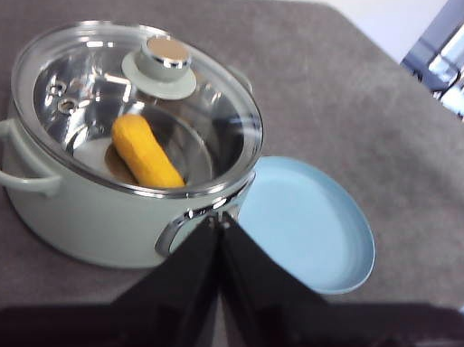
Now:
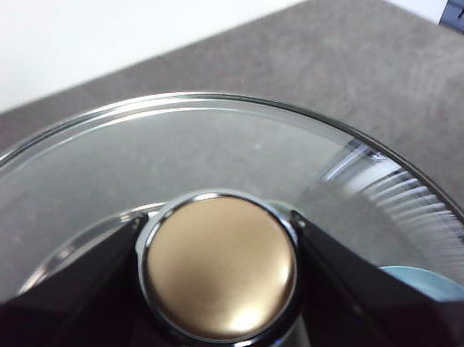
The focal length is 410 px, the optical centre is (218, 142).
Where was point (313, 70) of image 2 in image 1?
[282, 44]
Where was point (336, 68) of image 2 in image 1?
[300, 49]
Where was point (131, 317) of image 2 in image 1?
on the gripper
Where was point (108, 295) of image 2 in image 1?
on the gripper
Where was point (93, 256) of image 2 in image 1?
on the gripper
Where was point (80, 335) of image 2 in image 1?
on the gripper
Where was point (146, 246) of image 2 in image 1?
moved
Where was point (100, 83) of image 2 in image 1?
out of view
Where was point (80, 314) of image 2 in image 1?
on the gripper
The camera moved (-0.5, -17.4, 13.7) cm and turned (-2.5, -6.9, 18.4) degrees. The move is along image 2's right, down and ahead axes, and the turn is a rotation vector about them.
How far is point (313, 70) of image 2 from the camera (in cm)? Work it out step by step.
Same point in image 1: (282, 44)
Lens distortion: small
With the camera's turn undone = (282, 44) rotated by (2.5, 6.9, -18.4) degrees = (295, -1)
Shift in y = -1 − 70 = -71 px
Pixels from centre = -1 − 142 = -143 px
Depth = (focal length × move down − pixels from centre × move ahead) ÷ shift = (410 × (-17.4) − (-143) × 13.7) ÷ (-71) = (-7134 − (-1959.1)) ÷ (-71) = -5174.9 ÷ (-71) = 72.9 cm
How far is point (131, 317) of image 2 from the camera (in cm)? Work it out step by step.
Same point in image 1: it moves with the camera, so can't triangulate
Depth by eye ≈ 10.8 cm
